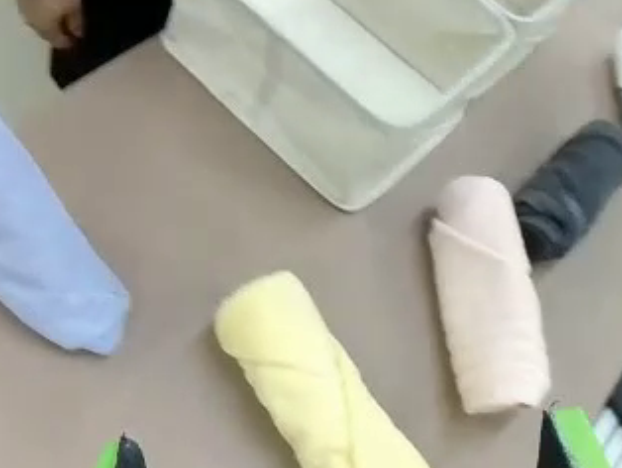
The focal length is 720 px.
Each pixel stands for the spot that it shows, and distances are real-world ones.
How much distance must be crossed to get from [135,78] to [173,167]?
0.11 metres

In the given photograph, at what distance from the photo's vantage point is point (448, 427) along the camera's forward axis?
698 mm

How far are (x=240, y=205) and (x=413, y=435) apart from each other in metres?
0.28

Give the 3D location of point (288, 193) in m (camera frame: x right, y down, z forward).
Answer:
(-0.023, -0.043, 0.751)

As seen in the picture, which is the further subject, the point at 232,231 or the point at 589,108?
the point at 589,108

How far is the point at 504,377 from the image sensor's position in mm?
622

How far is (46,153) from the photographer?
2.123 ft

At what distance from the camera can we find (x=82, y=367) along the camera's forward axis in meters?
0.57

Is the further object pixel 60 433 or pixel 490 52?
pixel 490 52

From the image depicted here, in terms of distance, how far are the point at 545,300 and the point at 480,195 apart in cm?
16.0

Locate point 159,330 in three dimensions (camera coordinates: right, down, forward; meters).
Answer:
(-0.132, 0.084, 0.616)

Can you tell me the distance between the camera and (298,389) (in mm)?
542

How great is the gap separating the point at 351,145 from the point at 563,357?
336mm

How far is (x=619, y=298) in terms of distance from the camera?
825mm

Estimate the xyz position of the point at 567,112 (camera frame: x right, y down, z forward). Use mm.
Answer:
(359, -169, 951)

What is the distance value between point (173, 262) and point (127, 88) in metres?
0.20

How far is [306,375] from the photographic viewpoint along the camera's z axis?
54.6 cm

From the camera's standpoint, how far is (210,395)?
1.994ft

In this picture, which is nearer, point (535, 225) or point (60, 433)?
point (60, 433)

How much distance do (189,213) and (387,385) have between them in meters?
0.26

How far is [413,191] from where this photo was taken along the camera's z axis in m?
0.82
